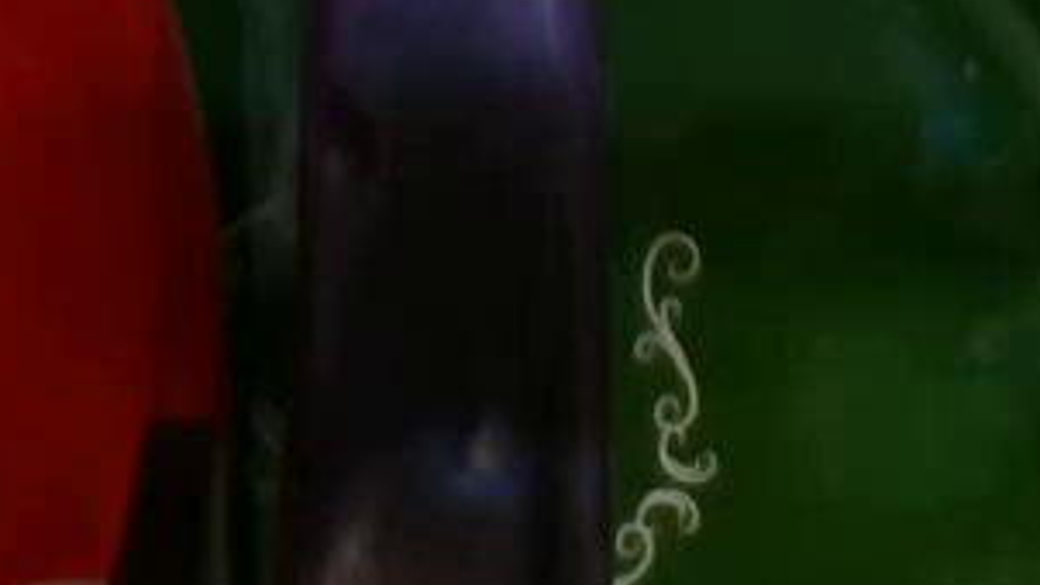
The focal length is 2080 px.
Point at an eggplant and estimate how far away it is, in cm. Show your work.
Location: (480, 180)
Endpoints: (304, 99), (600, 99)
Apparent size = 600 - 304 = 296 px
Actual size ~ 2.8 cm
Depth = focal length * actual size / apparent size = 2080 * 2.8 / 296 = 19.7 cm
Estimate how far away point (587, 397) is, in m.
0.189
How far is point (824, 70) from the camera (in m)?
0.229
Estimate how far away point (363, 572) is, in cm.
18.8
